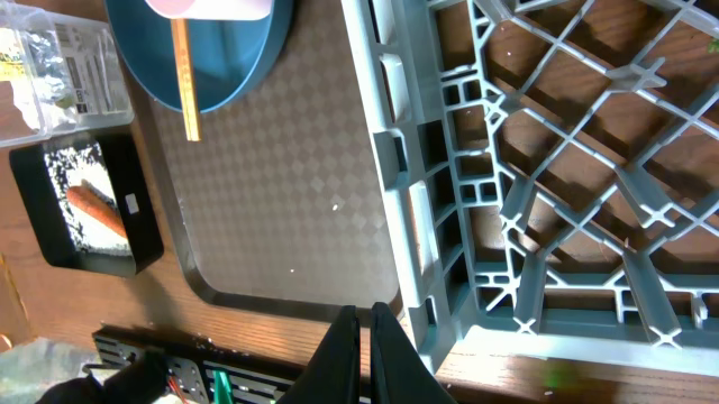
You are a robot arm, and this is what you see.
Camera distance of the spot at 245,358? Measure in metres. 0.452 m
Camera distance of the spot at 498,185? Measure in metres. 0.236 m
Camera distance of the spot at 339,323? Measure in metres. 0.080 m
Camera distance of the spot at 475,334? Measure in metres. 0.257 m
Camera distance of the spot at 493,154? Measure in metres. 0.232 m
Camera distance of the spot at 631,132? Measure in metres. 0.208 m
